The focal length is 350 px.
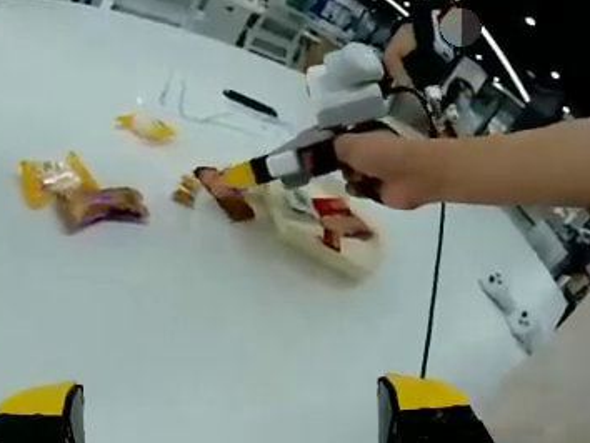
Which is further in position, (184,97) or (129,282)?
(184,97)

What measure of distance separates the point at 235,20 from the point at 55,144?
276.5cm

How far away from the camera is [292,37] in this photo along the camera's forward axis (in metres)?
3.009

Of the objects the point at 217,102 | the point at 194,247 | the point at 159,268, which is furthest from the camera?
the point at 217,102

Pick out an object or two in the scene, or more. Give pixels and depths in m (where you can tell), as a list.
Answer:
- red-and-orange snack packet [222, 192]
- yellow packet [44, 177]: 0.261 m
- brown packet [100, 207]: 0.277 m
- shallow cream cardboard tray [325, 247]: 0.418 m

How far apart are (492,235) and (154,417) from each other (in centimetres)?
122.3

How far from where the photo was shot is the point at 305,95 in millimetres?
996

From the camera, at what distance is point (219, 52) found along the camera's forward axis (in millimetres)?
911

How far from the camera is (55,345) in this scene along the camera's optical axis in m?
0.188

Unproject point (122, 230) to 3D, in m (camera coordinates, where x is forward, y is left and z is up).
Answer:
(0.294, 0.156, -0.009)

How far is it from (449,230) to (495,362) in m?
0.383

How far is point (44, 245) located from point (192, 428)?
186 millimetres

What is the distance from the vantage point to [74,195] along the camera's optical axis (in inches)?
10.78

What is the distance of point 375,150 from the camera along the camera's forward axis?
0.317 metres

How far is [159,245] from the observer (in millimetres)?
307

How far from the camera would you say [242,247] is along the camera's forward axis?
0.371m

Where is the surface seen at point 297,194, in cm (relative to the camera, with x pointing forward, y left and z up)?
(49.4, -0.4, 3.8)

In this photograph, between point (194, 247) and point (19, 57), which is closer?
point (194, 247)
